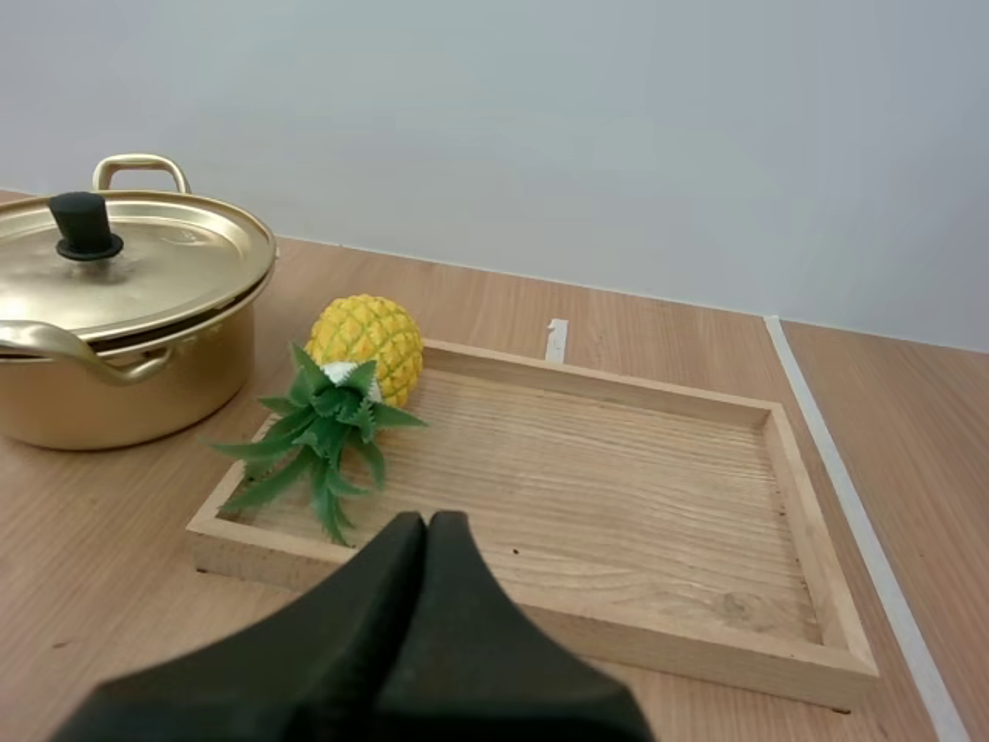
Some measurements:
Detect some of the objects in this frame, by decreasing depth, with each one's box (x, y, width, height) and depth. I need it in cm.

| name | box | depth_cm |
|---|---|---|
| wooden tray | [187, 342, 691, 368] | 27.6 |
| yellow toy pineapple | [215, 295, 210, 248] | 26.8 |
| gold metal pot | [0, 155, 275, 295] | 25.4 |

